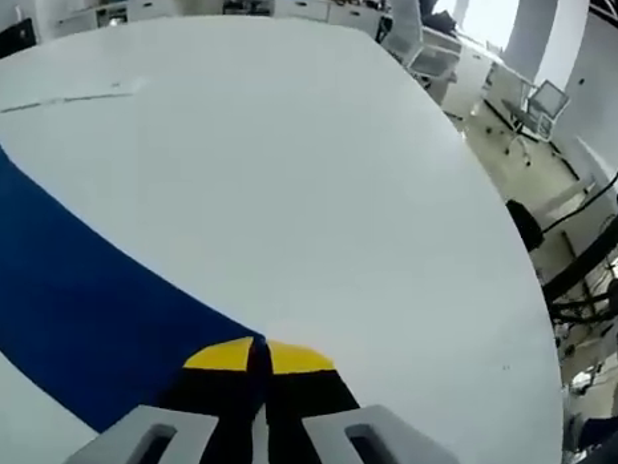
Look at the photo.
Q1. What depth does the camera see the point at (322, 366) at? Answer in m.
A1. About 0.090 m from the camera.

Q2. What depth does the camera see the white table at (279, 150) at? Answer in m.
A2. About 0.238 m from the camera.

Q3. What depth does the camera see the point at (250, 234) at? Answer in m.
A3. About 0.179 m from the camera.

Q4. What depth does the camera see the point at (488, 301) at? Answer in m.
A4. About 0.178 m from the camera.

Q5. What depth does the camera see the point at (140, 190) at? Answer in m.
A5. About 0.184 m from the camera.

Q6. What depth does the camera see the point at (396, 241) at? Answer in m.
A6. About 0.197 m from the camera.

